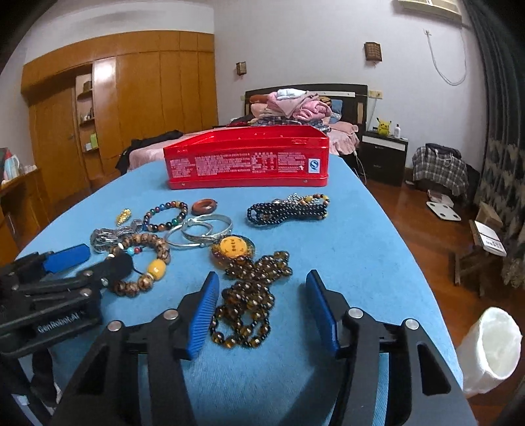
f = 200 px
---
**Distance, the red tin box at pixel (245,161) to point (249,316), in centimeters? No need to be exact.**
20

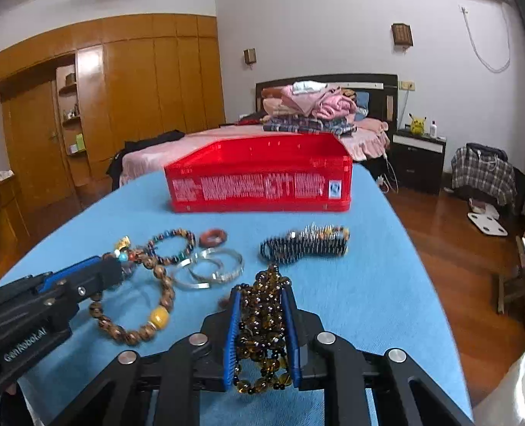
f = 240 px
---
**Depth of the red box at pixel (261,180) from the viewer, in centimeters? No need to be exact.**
27

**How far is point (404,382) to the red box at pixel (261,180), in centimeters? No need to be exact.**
25

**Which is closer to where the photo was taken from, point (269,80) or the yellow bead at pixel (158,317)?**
yellow bead at pixel (158,317)

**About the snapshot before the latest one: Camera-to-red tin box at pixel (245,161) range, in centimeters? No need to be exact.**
26

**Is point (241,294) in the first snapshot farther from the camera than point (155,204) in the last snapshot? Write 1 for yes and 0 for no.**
0

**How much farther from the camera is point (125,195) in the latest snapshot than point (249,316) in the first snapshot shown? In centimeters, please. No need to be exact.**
34

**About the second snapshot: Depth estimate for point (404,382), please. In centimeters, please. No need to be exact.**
4

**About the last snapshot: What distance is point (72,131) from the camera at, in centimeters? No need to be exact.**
223

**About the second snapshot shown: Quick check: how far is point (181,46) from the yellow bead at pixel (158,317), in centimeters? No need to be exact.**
389

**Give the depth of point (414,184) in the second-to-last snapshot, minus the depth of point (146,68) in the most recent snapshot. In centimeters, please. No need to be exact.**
-90

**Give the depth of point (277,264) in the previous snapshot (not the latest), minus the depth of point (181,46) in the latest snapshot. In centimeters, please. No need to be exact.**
-264

